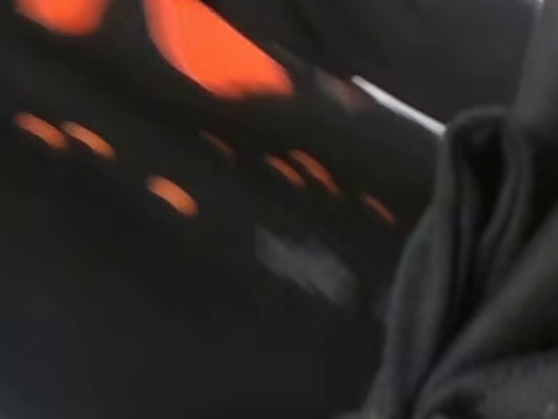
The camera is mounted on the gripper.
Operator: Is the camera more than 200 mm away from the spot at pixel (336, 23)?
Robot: Yes
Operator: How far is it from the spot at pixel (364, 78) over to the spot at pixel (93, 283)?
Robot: About 7.9 cm, straight-line.
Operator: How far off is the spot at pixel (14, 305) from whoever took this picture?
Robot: Around 24.4 cm.
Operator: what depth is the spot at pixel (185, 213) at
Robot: Somewhere near 24.6 cm.
